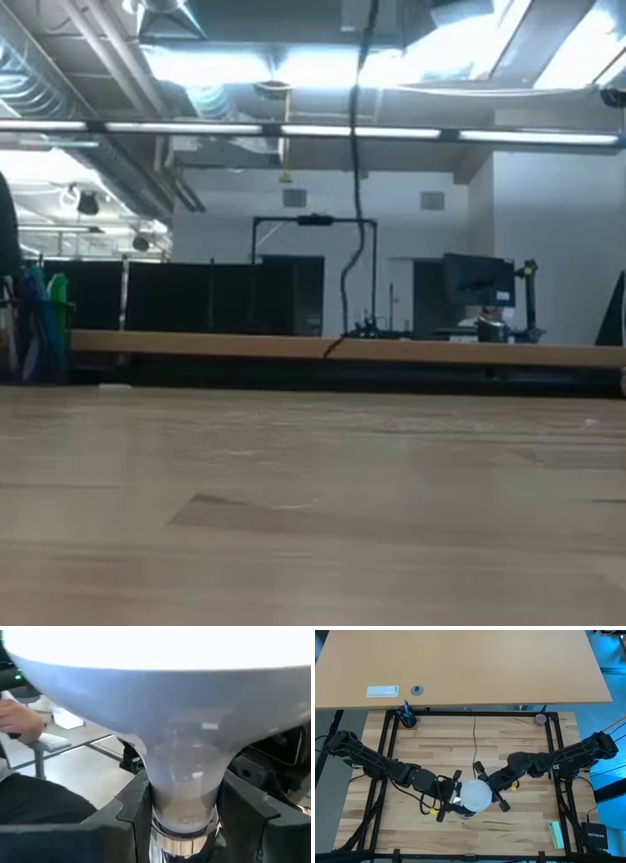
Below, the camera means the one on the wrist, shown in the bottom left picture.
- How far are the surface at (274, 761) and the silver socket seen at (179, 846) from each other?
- ~9.7 cm
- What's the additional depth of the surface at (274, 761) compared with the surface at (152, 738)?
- ~9.1 cm
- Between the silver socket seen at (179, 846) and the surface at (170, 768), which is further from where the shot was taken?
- the silver socket seen at (179, 846)
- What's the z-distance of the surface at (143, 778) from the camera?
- ~9.1 cm
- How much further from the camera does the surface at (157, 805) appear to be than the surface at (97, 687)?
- ~4.4 cm
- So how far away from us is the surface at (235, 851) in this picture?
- ~7.6 cm
